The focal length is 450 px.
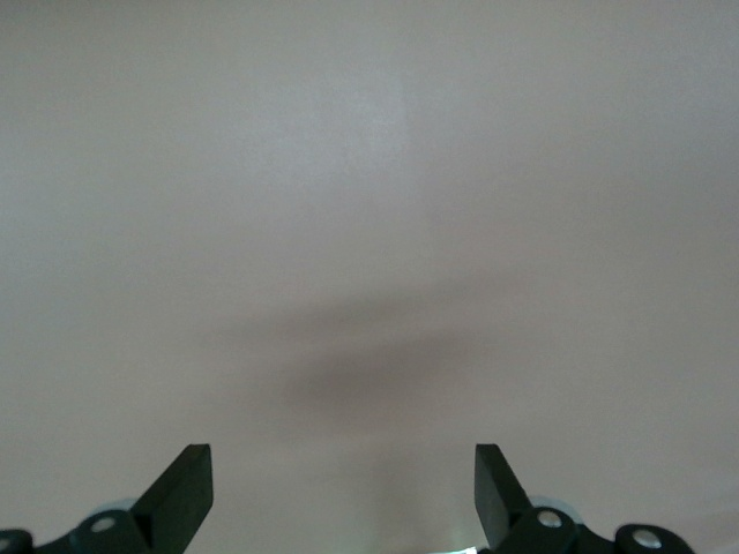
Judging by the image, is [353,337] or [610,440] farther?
[610,440]

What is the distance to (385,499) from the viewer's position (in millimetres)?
650

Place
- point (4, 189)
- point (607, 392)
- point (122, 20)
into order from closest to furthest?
point (122, 20)
point (4, 189)
point (607, 392)

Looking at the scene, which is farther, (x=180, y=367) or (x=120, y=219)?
(x=180, y=367)

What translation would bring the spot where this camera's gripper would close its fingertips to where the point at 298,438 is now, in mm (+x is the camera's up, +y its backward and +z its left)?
(-157, -462, 94)

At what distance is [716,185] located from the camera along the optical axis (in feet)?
1.889

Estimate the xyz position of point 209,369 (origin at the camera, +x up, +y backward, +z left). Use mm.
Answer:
(-118, -601, 220)

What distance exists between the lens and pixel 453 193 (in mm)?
567

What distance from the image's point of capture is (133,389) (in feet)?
1.975

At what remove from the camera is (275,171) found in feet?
1.812

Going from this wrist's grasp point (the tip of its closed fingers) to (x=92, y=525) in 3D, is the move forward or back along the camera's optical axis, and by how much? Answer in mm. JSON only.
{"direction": "back", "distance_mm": 57}

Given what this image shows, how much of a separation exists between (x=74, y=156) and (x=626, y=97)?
682 mm

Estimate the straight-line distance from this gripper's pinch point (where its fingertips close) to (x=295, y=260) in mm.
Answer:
431

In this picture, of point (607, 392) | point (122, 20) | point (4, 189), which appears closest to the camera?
point (122, 20)

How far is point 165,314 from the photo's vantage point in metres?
0.584

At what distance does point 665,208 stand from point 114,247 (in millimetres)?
712

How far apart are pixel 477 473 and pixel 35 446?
70.2cm

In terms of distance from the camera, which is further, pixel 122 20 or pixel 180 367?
pixel 180 367

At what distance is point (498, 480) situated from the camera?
123 mm

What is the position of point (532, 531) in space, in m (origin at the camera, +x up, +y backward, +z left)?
(-0.056, -0.100, -0.036)

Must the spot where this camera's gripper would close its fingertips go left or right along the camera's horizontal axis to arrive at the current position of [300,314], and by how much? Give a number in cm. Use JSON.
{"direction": "left", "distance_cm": 8.5}

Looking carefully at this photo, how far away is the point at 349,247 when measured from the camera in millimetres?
576

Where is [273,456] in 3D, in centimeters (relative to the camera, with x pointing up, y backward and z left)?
(-24.7, -63.0, 14.1)

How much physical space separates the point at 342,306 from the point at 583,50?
1.424 ft

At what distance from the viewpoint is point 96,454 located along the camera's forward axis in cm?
61.8

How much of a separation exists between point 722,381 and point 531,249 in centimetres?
34.7

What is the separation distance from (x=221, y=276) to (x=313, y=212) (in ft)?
0.477
